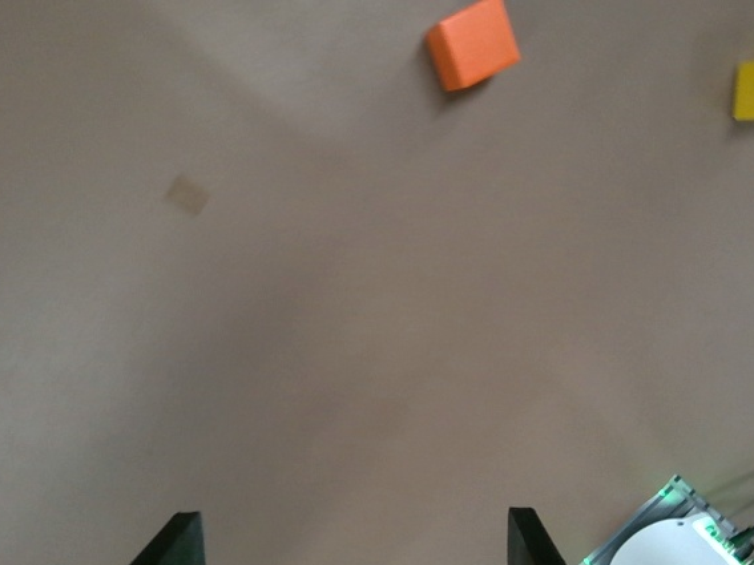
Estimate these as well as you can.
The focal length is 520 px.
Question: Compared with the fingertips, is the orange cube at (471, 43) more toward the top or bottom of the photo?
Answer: top

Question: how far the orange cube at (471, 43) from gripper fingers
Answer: roughly 0.357 meters

